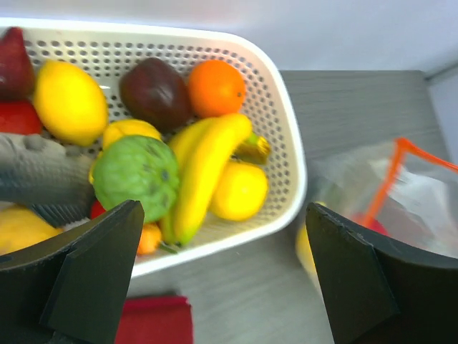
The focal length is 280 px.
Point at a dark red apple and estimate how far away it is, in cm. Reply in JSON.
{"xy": [16, 68], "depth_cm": 23.8}
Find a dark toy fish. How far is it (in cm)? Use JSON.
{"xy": [44, 173], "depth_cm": 23.6}
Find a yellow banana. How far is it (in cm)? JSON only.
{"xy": [227, 130], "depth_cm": 28.4}
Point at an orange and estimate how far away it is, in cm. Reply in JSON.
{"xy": [215, 85], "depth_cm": 33.1}
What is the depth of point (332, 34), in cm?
40.3
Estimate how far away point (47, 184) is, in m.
0.24
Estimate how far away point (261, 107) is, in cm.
38.0
